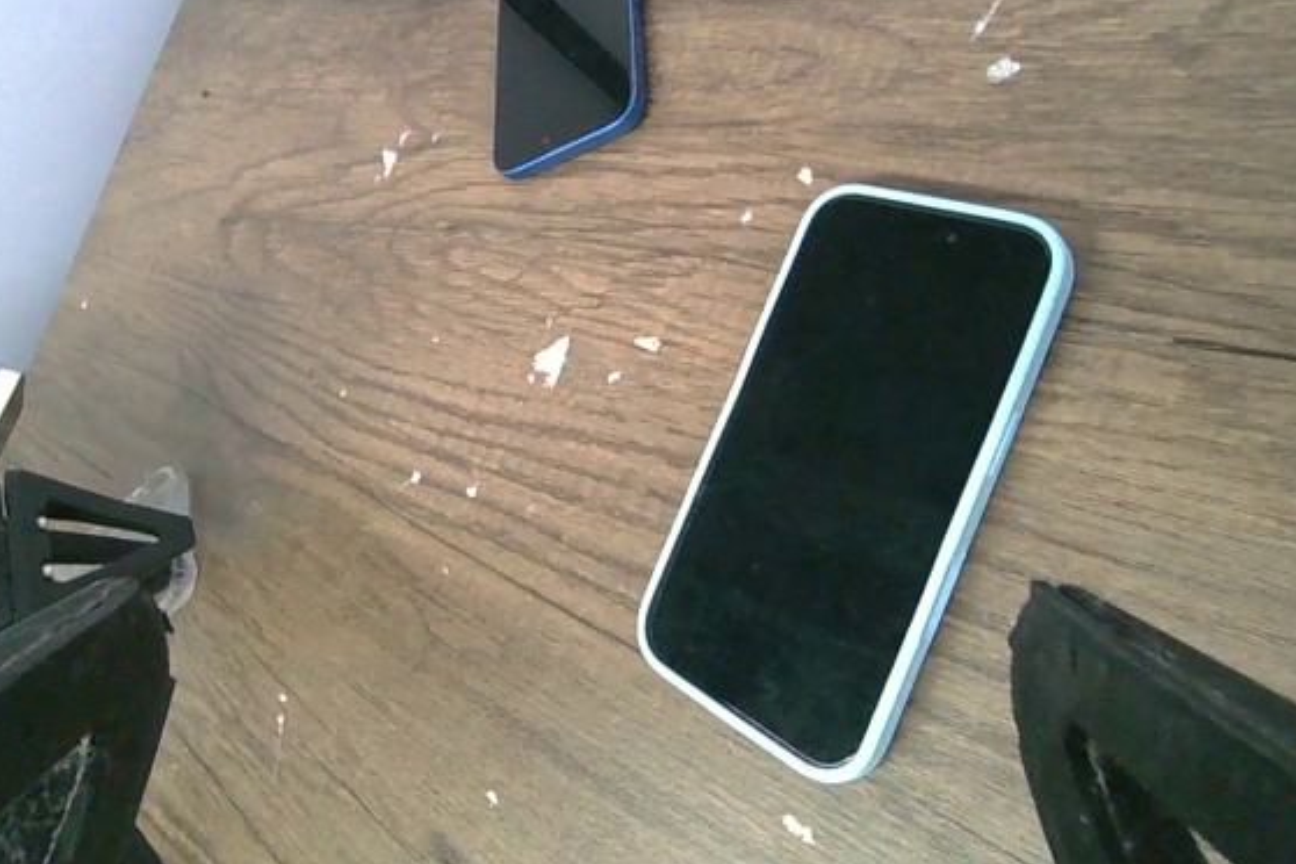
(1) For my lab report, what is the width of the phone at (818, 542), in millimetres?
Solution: ~75mm
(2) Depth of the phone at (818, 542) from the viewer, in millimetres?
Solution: ~237mm
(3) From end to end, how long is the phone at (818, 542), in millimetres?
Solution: ~150mm
